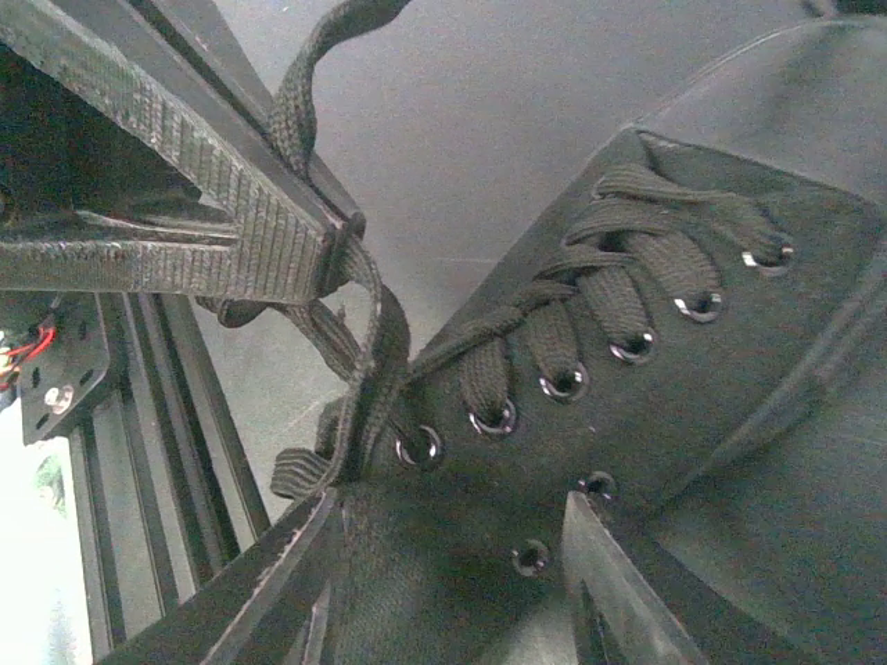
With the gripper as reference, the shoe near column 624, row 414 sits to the right.
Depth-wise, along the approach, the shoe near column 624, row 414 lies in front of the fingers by 0.9 inches.
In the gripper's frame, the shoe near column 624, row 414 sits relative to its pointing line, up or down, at 0.3 inches up.
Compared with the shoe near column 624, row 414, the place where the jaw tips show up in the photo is lower.
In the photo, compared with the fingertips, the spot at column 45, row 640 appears lower.
